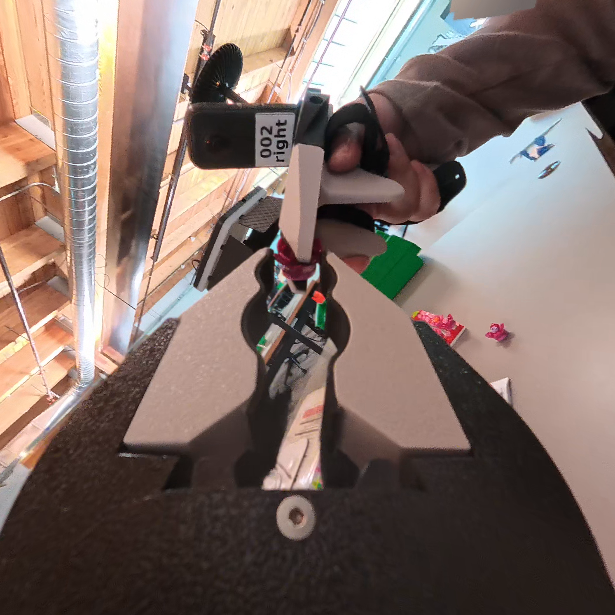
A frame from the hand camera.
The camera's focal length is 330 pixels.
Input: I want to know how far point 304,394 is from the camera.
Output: 90.7 centimetres.
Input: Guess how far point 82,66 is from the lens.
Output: 173.7 centimetres.
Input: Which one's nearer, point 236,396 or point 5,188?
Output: Point 236,396.
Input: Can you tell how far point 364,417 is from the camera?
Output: 7.0 centimetres.
